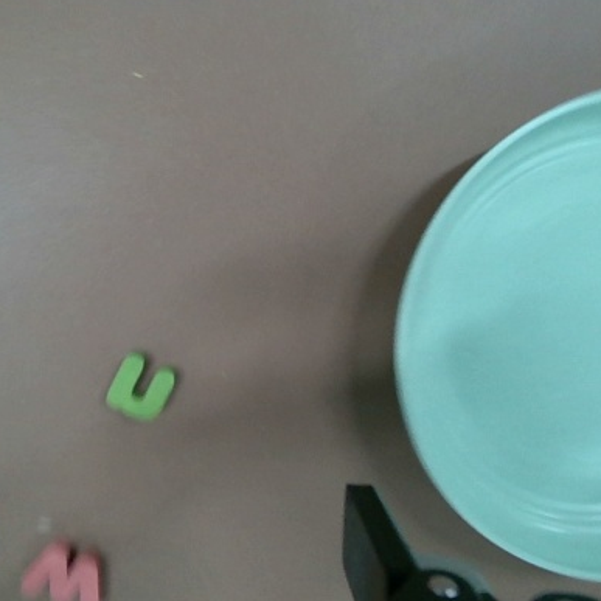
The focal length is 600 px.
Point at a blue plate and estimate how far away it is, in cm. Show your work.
Position in the image: (553, 323)
Edge pixels: (551, 111), (551, 569)
Span in the image = 569 - 111 = 458 px
Real span: about 18.4 cm
Distance = focal length * real span / span in the image = 600 * 18.4 / 458 = 24.1 cm
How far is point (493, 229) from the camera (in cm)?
24.6
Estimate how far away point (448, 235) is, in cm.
23.9
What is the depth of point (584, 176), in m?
0.24
